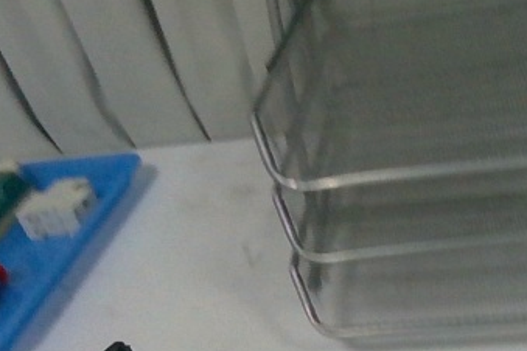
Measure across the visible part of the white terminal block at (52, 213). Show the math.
True span ≈ 9.0 cm
Edge pixels: (23, 228), (93, 193)
Apparent span = √((93 − 23)² + (228 − 193)²) = 78 px
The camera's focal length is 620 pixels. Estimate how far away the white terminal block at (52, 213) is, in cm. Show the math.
Distance = focal length × true span ÷ apparent span = 620 × 9.0 ÷ 78 = 71.5 cm
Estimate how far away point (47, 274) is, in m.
0.609
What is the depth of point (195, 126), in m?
0.797
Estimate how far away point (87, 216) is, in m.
0.674
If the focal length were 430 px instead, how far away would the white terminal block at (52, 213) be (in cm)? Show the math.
Distance = focal length × true span ÷ apparent span = 430 × 9.0 ÷ 78 = 49.6 cm
